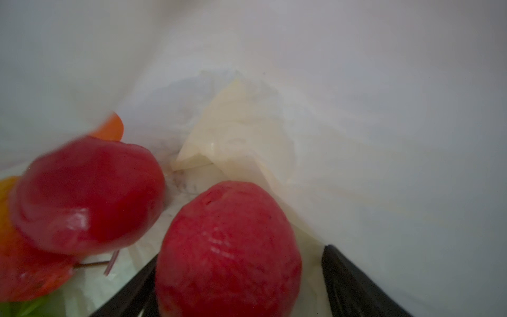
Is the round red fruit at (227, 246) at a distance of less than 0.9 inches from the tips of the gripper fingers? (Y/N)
N
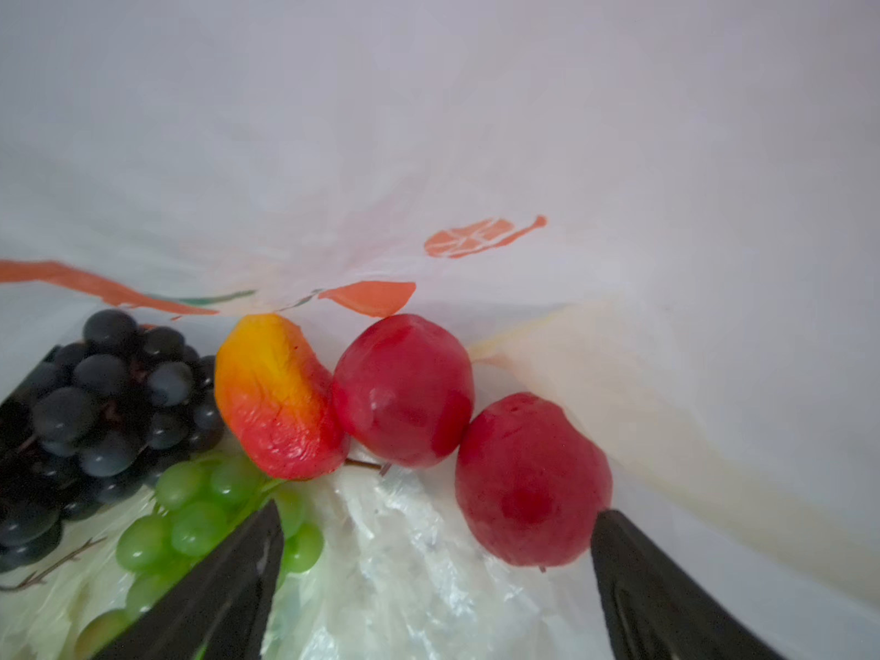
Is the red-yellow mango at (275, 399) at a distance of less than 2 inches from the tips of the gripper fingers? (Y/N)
N
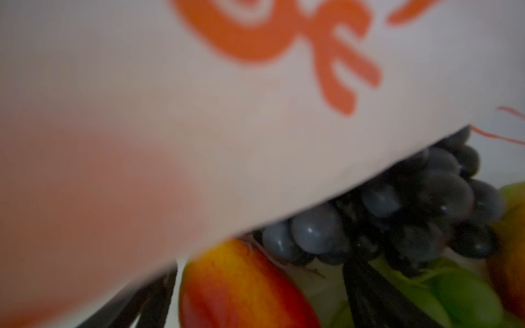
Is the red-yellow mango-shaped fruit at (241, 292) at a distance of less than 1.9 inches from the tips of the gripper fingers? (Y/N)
Y
